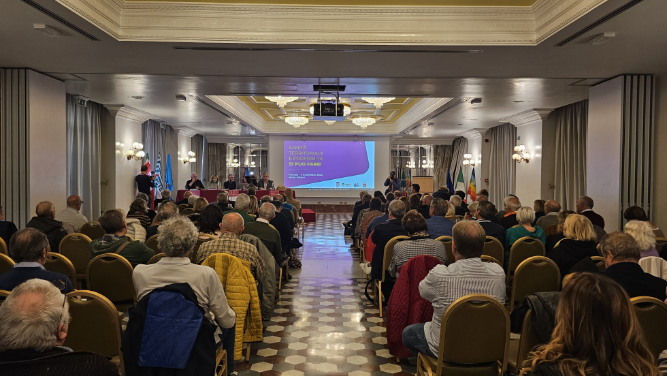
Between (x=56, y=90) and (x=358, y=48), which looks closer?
(x=358, y=48)

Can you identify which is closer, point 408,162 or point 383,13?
point 383,13

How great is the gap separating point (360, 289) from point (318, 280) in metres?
0.78

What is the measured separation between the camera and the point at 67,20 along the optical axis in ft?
15.4

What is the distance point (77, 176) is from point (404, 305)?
930 centimetres

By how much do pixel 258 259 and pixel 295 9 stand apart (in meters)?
3.19

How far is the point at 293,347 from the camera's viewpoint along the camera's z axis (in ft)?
13.2

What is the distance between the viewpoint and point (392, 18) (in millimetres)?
5375

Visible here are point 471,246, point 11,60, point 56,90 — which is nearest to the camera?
point 471,246

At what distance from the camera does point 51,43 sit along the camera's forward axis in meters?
5.51

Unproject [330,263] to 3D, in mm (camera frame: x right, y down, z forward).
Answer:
(-53, 1302, 7828)

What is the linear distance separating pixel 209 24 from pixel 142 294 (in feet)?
12.6

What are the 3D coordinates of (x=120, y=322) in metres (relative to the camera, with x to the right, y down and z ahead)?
(-1.18, 0.75, 2.51)

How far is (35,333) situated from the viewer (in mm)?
1390

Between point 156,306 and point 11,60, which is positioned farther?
point 11,60

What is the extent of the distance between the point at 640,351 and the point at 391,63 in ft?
17.9

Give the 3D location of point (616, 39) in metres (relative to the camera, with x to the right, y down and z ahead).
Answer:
(3.26, -1.70, 5.20)

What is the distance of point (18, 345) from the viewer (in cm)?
136

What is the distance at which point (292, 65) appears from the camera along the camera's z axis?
6.57 metres

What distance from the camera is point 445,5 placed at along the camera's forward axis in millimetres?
5266

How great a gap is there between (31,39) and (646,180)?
854 centimetres

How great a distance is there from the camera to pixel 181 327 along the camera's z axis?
6.85ft

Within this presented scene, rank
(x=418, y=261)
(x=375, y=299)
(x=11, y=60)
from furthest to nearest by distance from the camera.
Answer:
1. (x=11, y=60)
2. (x=375, y=299)
3. (x=418, y=261)
